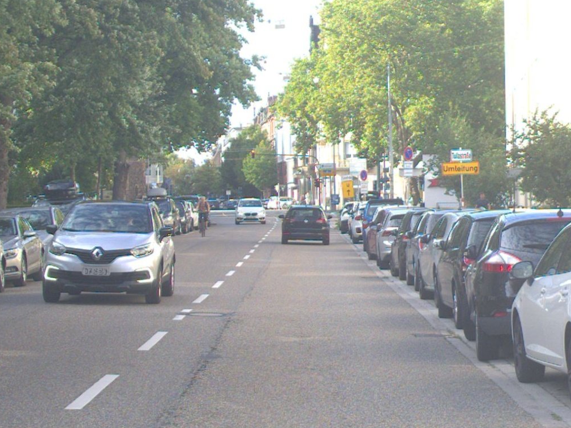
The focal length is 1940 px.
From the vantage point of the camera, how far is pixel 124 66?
72.6 m

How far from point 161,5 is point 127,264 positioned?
138ft

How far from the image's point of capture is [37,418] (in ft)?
44.9

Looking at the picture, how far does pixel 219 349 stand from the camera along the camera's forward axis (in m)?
20.2

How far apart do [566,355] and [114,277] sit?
15013mm

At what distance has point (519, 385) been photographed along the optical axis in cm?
1656

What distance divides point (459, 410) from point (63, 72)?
56279mm

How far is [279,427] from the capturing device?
13273 millimetres

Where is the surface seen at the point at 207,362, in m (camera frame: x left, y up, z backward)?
(0.74, -1.42, -18.60)

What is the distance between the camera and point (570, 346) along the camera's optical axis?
14.8 metres

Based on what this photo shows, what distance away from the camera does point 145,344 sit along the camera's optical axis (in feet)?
67.9

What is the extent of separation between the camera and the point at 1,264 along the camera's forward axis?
31.7 metres

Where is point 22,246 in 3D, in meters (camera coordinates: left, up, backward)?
(5.00, -0.62, -37.19)

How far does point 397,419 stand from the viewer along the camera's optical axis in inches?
545

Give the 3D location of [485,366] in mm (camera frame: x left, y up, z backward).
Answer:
(-1917, -1447, -18470)

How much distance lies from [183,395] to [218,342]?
5.63 m
